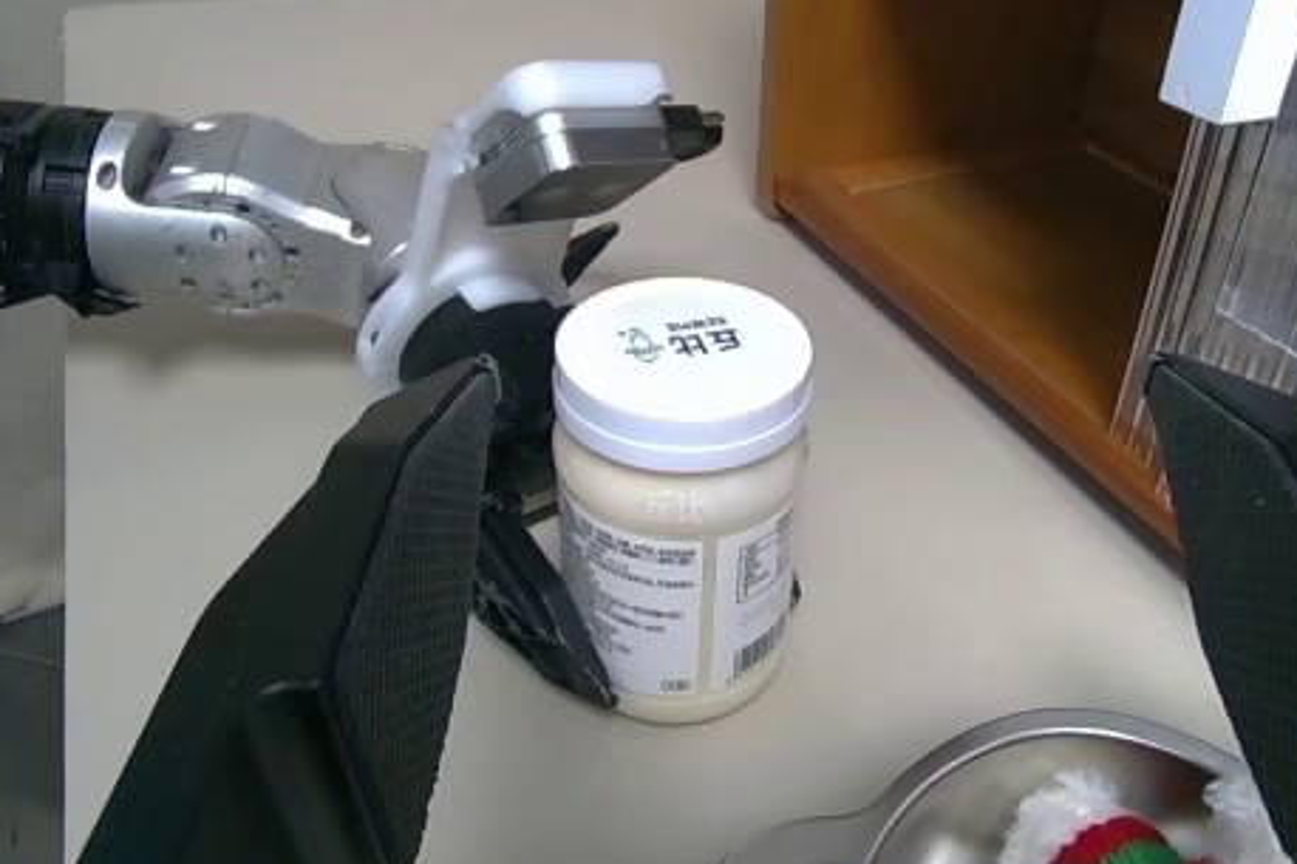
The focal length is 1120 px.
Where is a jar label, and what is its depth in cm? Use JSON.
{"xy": [757, 556], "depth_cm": 23.0}
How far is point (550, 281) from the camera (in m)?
0.315
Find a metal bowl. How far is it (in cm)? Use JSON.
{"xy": [933, 828], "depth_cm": 20.1}
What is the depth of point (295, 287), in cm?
32.0
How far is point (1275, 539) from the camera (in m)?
0.082
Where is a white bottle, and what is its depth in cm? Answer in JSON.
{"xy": [681, 381], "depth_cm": 21.9}
